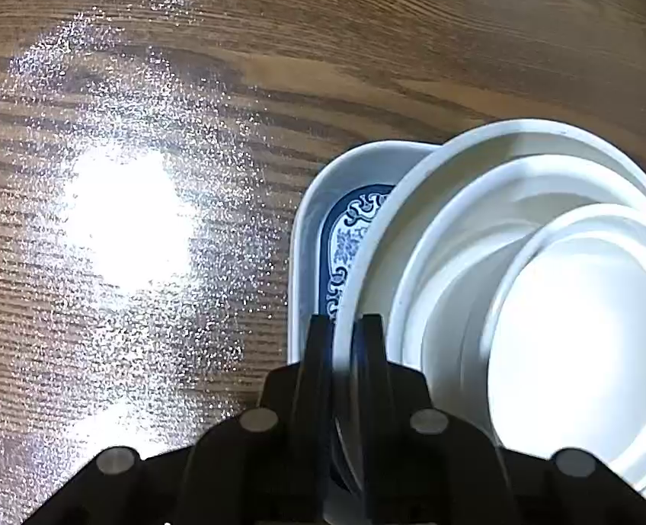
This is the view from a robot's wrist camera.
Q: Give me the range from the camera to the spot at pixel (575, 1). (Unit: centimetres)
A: 22.6 centimetres
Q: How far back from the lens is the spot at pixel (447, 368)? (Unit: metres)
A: 0.100 metres
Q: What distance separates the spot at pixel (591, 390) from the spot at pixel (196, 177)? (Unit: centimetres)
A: 14.7 centimetres
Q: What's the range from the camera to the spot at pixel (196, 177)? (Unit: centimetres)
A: 16.5 centimetres
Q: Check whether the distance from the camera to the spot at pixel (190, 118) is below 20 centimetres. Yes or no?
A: yes
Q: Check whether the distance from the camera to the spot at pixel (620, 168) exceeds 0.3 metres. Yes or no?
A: no
